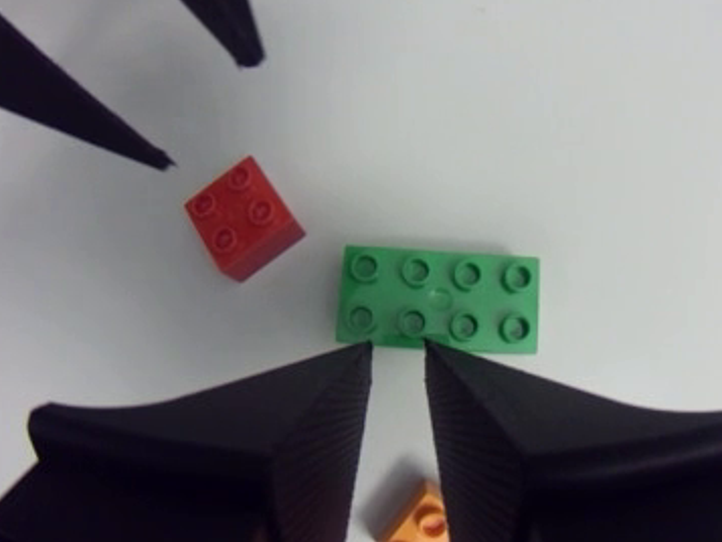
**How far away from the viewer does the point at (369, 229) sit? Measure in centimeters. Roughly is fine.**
17 centimeters

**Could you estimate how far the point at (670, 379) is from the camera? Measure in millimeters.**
143 millimeters

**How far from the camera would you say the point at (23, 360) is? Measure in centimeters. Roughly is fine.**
18 centimeters

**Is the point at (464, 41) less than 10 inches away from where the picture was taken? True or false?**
true

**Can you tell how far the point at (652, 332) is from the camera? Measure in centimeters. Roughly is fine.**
15 centimeters

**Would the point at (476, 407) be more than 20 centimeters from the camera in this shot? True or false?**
false

